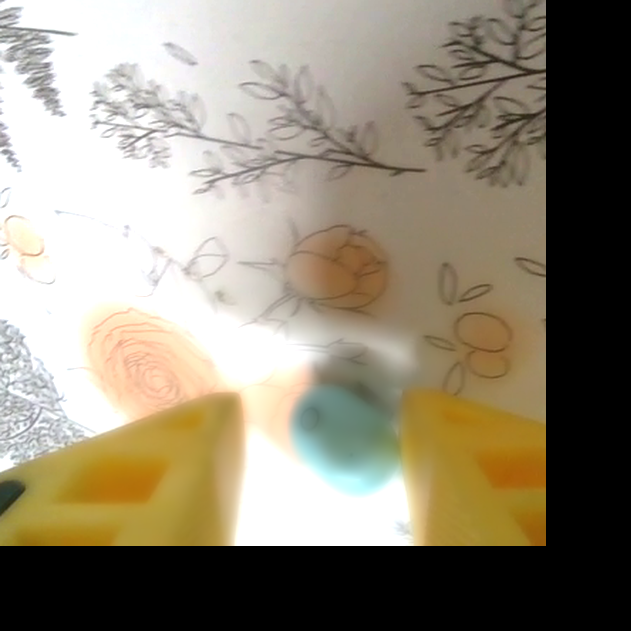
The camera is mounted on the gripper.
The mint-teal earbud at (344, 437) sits 0.4 inches from the gripper's fingertips.
